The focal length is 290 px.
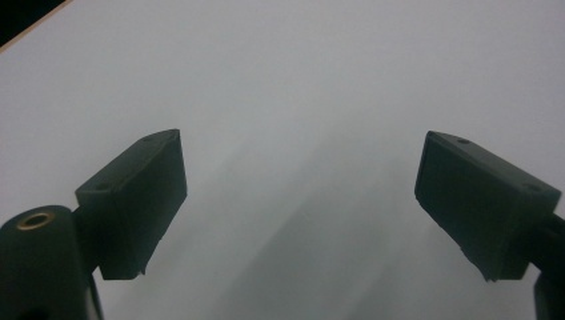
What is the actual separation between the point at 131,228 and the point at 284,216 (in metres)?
0.070

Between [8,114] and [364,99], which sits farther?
[8,114]

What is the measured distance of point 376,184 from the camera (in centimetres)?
12.5

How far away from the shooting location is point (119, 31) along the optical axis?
0.247 meters

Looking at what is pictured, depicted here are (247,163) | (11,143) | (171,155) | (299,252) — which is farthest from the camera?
(11,143)

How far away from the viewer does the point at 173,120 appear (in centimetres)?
17.5

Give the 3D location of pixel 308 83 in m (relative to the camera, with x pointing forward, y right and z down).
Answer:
(0.163, 0.015, -0.043)

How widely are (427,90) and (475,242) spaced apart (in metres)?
0.090

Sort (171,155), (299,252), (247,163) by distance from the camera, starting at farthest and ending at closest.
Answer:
(247,163)
(299,252)
(171,155)

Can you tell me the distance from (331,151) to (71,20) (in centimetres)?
30.2

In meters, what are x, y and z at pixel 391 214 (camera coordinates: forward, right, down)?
(0.117, 0.044, 0.022)

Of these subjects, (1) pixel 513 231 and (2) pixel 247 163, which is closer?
(1) pixel 513 231

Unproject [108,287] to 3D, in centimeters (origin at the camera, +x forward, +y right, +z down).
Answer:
(13.0, -7.9, 5.8)

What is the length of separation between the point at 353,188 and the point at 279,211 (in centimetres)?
3.4

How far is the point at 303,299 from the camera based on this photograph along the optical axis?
11.1cm

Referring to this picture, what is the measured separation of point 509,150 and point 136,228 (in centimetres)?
14.1

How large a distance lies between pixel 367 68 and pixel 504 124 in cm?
7.0

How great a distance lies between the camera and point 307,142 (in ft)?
0.472

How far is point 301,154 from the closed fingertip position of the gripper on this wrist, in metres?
0.034

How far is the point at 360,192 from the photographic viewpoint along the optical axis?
4.92 inches

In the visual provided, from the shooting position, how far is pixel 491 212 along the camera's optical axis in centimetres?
7.1

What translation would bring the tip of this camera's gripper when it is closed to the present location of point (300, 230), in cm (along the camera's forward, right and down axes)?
(1.5, 0.3, 3.4)

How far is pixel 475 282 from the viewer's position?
100mm

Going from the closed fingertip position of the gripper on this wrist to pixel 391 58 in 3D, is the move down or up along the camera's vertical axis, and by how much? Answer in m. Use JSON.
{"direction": "up", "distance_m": 0.052}

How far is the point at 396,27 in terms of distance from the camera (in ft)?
0.557

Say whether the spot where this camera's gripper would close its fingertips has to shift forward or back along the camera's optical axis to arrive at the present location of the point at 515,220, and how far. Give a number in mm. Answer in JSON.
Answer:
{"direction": "back", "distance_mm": 42}

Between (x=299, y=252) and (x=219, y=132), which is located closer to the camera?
(x=299, y=252)
